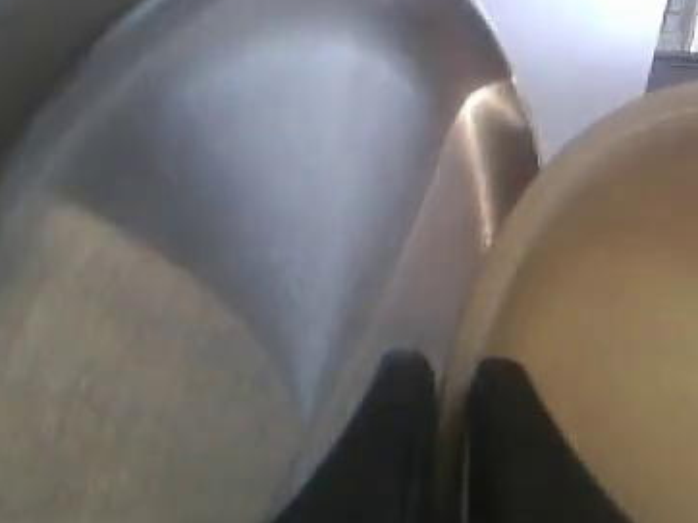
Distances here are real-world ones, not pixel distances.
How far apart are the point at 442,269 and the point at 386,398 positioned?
6.92 inches

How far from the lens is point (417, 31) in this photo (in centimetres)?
23.8

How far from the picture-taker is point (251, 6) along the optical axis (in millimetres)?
191

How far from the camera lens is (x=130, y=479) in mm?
190

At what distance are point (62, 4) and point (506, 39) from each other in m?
0.165

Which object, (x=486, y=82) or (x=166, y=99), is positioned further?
(x=486, y=82)

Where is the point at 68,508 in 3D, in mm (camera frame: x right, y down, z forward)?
(-48, 43, 179)

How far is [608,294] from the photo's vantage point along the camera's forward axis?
0.154m

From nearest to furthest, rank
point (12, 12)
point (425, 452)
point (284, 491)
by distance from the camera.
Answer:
1. point (425, 452)
2. point (12, 12)
3. point (284, 491)

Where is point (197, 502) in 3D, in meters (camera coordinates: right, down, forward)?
(-0.031, 0.049, 0.208)

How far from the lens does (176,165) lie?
0.612ft

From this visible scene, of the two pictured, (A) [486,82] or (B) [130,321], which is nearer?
(B) [130,321]

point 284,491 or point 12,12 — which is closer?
point 12,12

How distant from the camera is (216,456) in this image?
210 mm

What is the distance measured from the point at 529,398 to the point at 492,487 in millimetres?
19

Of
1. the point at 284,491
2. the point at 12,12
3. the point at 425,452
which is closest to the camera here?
the point at 425,452

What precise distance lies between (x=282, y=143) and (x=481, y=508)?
13.5 centimetres

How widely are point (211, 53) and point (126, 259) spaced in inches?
1.67

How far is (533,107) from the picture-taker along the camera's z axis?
314 millimetres

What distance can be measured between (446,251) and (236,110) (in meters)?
0.101

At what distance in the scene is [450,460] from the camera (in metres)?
0.104

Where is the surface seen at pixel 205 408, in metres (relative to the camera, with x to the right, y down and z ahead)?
(-0.029, 0.030, 0.205)

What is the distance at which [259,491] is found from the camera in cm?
22.4
